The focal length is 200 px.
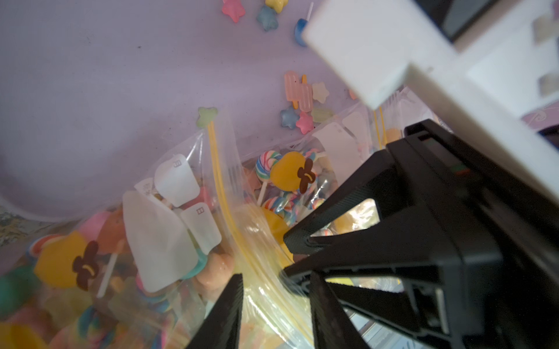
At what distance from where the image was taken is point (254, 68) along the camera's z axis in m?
0.182

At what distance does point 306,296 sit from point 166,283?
0.074 m

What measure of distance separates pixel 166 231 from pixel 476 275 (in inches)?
5.01

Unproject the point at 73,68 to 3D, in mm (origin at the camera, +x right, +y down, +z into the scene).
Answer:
(-135, -64, 129)

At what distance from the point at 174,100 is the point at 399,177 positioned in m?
0.162

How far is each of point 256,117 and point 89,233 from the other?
13.6 centimetres

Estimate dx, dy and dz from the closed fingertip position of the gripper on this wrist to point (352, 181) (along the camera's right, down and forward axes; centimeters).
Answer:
(4.2, -4.5, 1.5)

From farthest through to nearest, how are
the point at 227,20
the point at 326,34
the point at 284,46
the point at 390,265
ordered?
1. the point at 284,46
2. the point at 227,20
3. the point at 390,265
4. the point at 326,34

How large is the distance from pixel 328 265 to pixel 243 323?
7.2 cm

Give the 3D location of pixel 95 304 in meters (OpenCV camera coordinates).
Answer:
(-0.092, 0.064, 0.100)

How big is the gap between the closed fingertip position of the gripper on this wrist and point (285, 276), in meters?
0.011

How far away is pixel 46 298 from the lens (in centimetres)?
9.8

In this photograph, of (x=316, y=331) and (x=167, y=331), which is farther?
(x=167, y=331)

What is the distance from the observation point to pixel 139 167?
143 mm

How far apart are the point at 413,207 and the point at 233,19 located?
195 millimetres

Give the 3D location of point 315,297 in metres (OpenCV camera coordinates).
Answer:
(0.016, 0.050, 0.083)

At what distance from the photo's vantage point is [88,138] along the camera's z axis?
0.432ft

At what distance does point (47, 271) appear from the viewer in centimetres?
9.8

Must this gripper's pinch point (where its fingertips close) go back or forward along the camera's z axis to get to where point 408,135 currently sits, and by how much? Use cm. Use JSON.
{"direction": "forward", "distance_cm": 1.8}

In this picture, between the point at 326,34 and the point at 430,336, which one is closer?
the point at 326,34

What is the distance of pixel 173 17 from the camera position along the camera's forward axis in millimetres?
155

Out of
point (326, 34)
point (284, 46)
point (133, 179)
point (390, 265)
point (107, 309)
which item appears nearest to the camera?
point (326, 34)

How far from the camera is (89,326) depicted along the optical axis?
9.8cm

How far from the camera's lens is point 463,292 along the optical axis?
0.062m

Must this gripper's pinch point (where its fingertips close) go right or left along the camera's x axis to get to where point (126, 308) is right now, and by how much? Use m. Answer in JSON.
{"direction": "left", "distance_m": 0.078}

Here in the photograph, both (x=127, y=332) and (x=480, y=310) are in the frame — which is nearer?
(x=480, y=310)

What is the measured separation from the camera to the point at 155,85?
149mm
